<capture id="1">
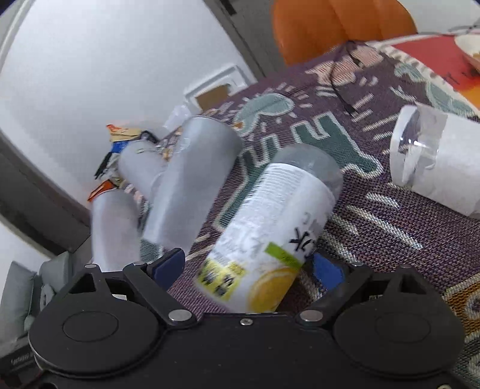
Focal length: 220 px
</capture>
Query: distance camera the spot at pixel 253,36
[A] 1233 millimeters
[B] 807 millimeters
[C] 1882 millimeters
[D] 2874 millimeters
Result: [A]
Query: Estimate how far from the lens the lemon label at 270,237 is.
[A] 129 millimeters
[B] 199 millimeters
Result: [A]
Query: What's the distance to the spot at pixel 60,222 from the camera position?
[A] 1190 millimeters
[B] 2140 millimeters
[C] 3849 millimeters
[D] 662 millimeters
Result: [B]
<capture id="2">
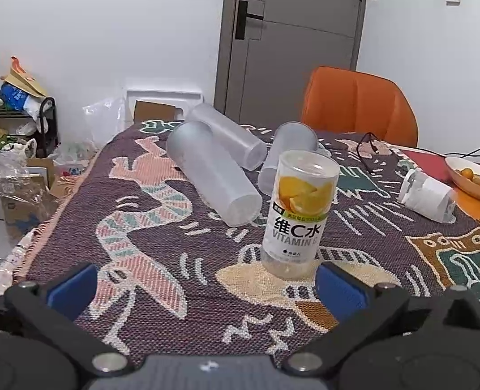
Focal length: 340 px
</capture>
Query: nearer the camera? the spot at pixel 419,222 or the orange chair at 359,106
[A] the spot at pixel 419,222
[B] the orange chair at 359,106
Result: [A]
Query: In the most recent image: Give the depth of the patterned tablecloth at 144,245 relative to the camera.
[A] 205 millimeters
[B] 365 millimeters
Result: [B]
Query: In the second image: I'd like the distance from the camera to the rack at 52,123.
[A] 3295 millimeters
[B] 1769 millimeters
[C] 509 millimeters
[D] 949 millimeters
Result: [B]
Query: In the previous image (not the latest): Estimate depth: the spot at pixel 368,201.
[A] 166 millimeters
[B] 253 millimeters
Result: [A]
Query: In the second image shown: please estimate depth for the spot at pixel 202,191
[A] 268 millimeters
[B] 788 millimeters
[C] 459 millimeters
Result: [C]
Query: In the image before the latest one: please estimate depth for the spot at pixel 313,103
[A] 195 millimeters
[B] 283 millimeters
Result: [B]
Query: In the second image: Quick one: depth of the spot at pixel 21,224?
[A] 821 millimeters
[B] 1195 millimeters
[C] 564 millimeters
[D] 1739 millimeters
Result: [B]
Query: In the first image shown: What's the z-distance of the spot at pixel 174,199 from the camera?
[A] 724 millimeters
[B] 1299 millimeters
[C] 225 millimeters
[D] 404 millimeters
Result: [C]
